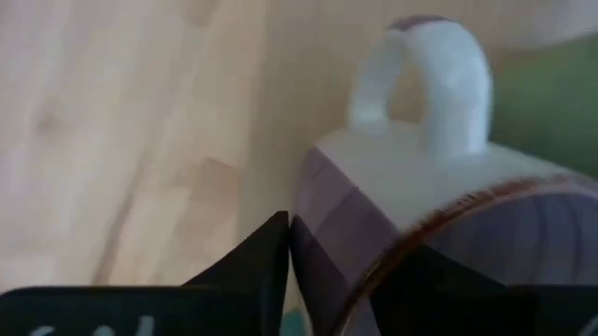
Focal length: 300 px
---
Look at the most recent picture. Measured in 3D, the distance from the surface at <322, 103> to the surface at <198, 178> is 0.147 m.
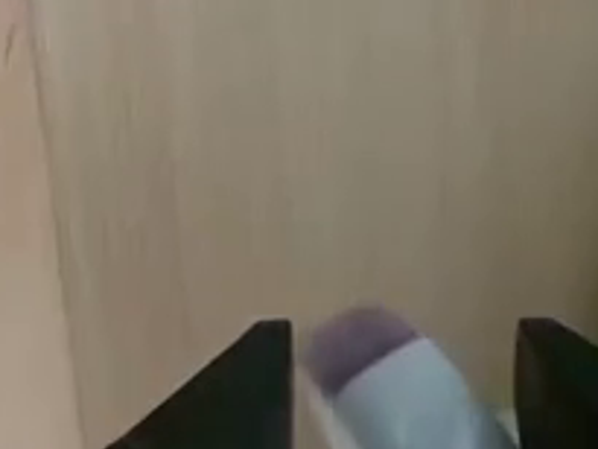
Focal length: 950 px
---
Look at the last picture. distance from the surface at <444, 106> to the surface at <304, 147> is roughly 0.031 m
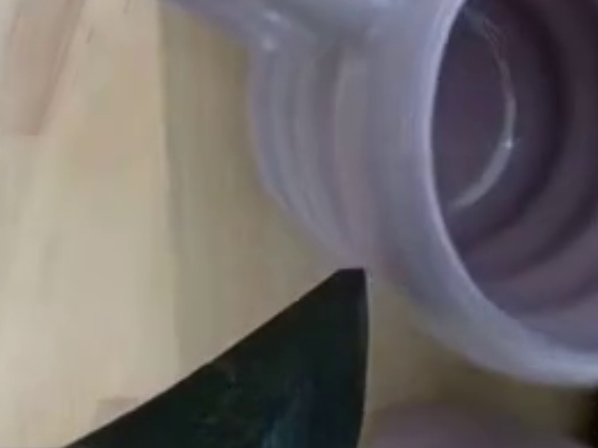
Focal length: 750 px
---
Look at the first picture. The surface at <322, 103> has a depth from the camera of 0.304 m.
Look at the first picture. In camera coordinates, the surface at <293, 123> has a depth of 0.306 m.
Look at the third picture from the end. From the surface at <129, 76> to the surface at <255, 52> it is 0.113 m.
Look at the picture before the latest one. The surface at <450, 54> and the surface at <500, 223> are 0.038 m apart.
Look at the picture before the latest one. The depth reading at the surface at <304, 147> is 0.188 m.
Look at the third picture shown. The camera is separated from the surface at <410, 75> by 0.105 m.
